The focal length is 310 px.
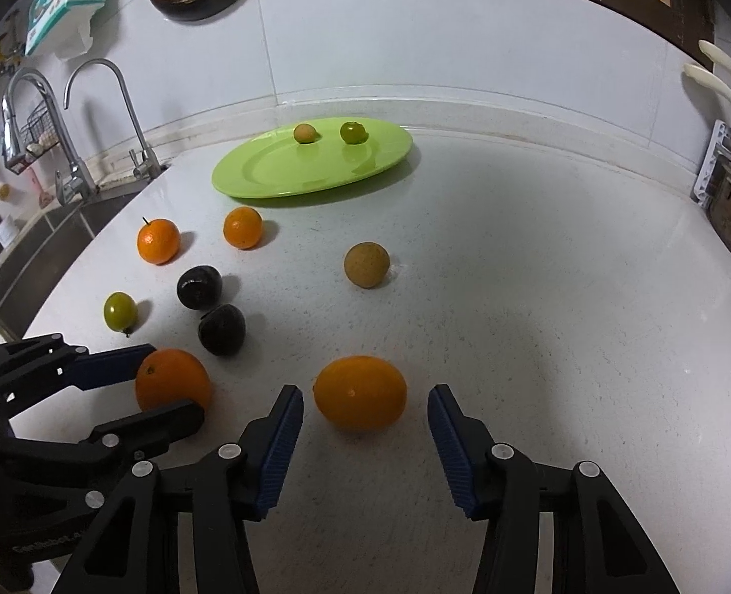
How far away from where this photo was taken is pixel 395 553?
9.0cm

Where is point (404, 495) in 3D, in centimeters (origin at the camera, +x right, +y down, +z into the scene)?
(1.6, 8.0, 10.8)

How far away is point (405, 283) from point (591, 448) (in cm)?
14.1

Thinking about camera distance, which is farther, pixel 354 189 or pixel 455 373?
pixel 354 189

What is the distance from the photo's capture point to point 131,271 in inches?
8.82

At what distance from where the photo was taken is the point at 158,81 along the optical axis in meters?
0.36

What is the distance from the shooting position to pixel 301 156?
32.4cm

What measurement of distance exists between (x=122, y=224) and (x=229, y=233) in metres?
0.23

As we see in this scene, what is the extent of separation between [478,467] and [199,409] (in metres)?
0.11

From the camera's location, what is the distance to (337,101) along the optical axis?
0.37 meters

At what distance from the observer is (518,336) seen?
0.15 meters

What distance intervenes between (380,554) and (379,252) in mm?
151

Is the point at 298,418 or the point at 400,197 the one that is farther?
the point at 400,197

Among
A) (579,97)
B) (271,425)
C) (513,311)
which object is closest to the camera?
(271,425)

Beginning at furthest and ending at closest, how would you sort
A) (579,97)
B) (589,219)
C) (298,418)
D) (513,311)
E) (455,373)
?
(579,97) > (589,219) > (513,311) > (455,373) > (298,418)

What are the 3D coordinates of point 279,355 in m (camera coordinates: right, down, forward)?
(-0.045, 0.031, 0.157)

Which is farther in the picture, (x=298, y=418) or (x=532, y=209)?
(x=532, y=209)

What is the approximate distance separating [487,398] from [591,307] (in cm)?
10.2

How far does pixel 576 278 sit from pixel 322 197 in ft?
0.70

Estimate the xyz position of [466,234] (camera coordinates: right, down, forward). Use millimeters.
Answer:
(73, -46, 214)

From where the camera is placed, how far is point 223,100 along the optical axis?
394 millimetres

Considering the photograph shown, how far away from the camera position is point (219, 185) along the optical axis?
265 millimetres

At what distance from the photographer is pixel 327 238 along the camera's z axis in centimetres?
22.0
